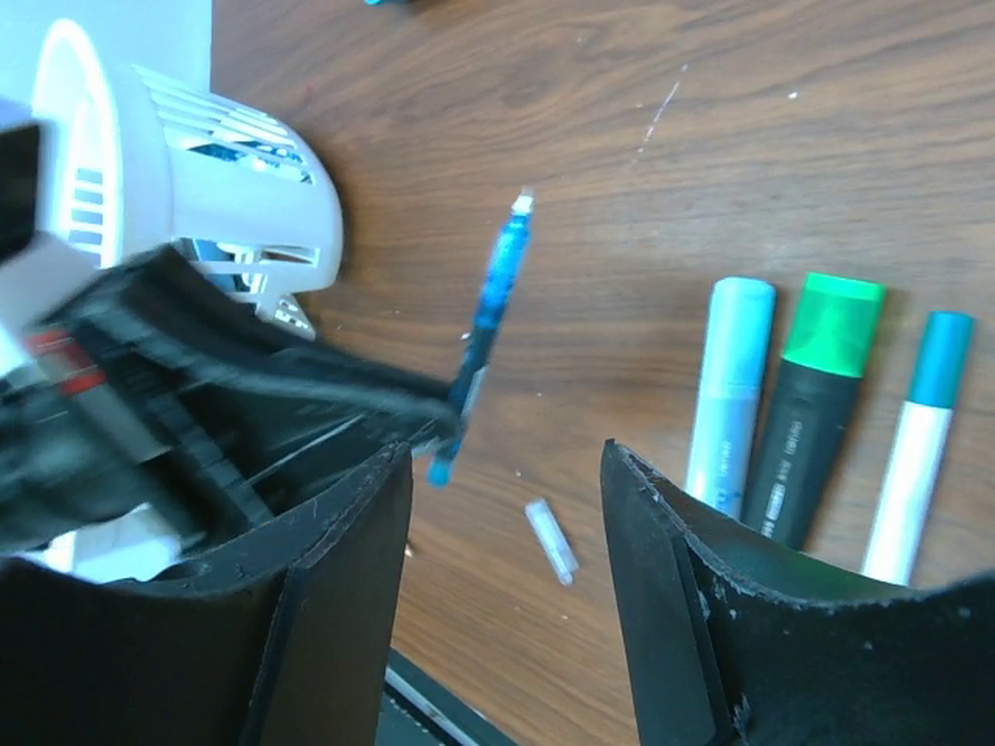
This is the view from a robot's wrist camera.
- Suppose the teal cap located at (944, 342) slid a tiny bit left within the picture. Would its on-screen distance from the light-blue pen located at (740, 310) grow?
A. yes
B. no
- B
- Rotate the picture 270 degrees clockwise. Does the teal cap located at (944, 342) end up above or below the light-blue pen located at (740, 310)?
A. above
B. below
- A
